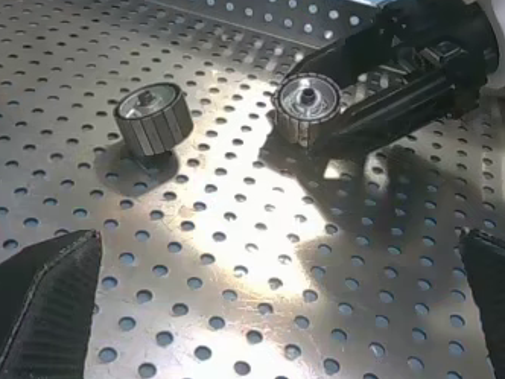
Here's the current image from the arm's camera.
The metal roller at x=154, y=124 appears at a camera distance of 276 mm.
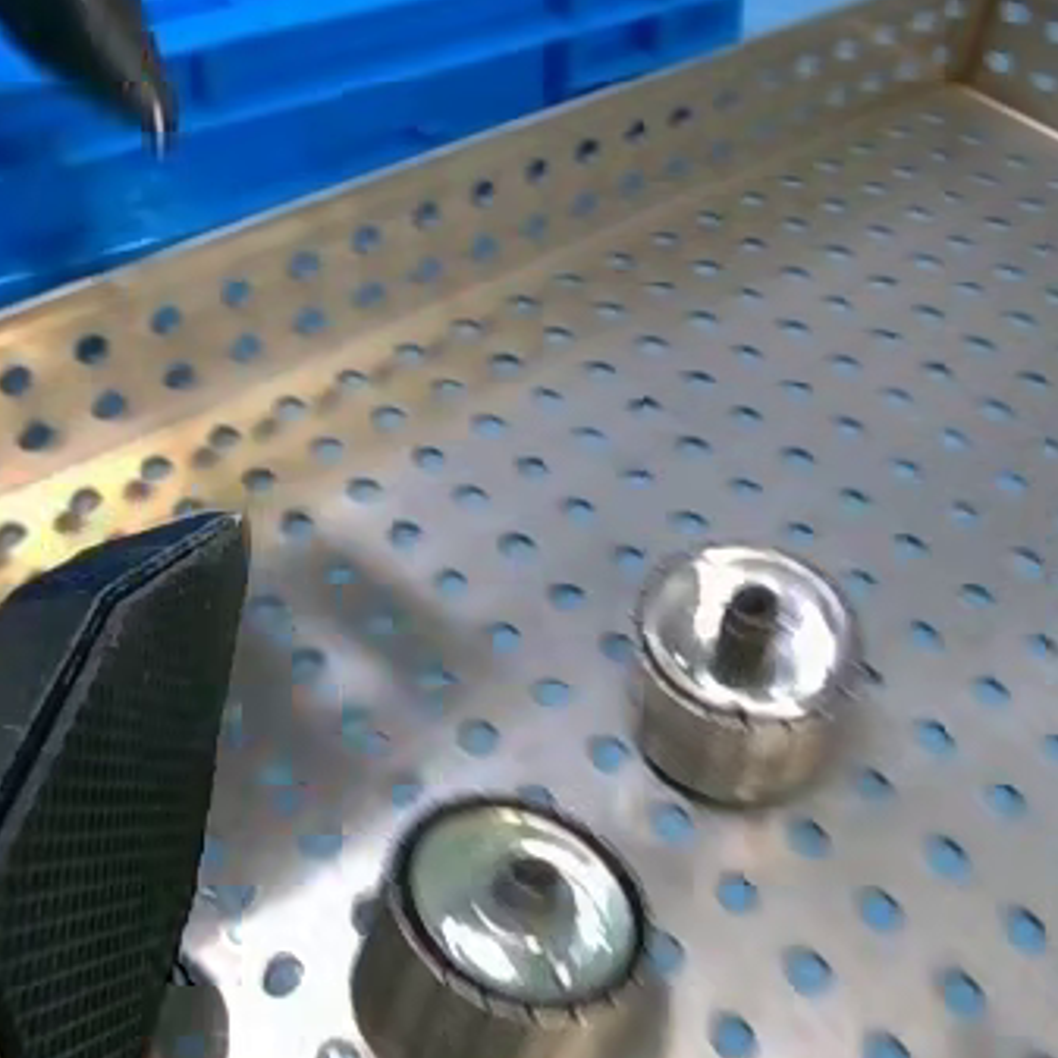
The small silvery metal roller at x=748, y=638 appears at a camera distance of 184 mm.
